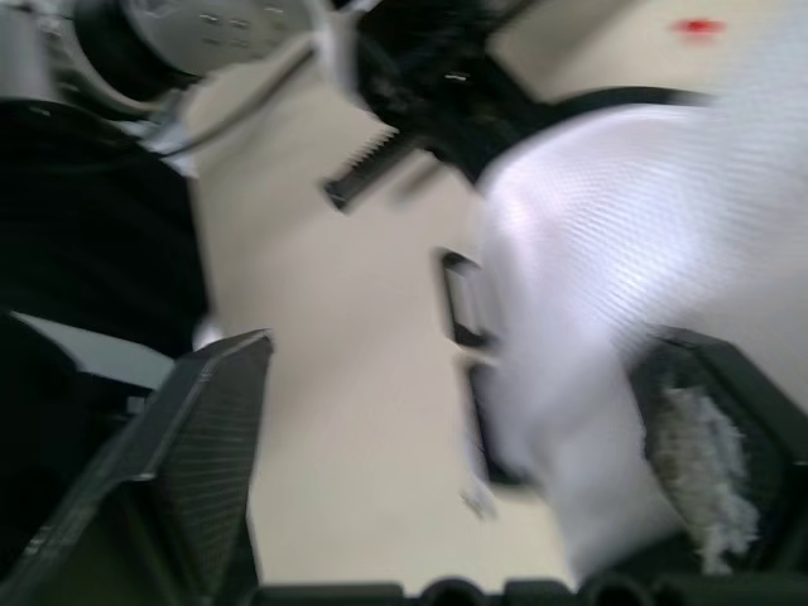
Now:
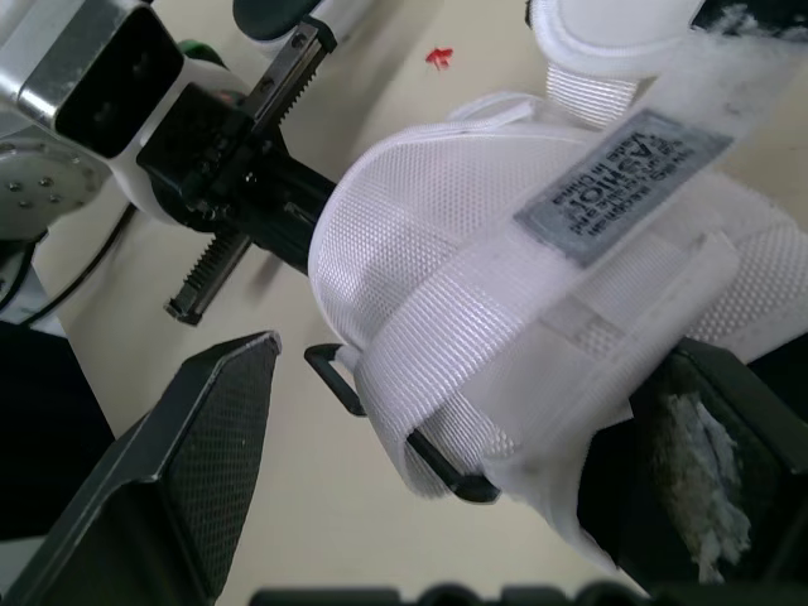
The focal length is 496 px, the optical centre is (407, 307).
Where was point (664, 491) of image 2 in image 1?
on the gripper
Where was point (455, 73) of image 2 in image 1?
[717, 58]
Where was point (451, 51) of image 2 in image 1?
[720, 26]
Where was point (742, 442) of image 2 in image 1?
on the gripper
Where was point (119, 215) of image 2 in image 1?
[278, 77]
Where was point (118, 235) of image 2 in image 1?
[272, 102]
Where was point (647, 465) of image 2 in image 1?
on the gripper
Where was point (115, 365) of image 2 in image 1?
[231, 231]
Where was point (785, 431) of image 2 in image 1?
on the gripper
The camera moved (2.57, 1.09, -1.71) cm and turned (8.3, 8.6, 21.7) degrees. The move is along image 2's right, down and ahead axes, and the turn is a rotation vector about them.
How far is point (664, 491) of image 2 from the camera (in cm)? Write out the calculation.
Match in image 1: it moves with the camera, so can't triangulate
Depth by eye ≈ 7.9 cm
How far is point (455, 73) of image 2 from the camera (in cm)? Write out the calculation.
Match in image 1: (717, 58)
Lens distortion: small
With the camera's turn undone = (717, 58) rotated by (-8.3, -8.6, -21.7) degrees = (522, 83)
Shift in x = 522 - 455 = 67 px
Pixels from centre = 522 - 407 = 115 px
Depth = (focal length · move right - pixels from centre · move ahead) / shift = (496 · 2.57 - 115 · (-1.71)) / 67 = (1274.72 - (-196.65)) / 67 = 1471.37 / 67 = 22.0 cm
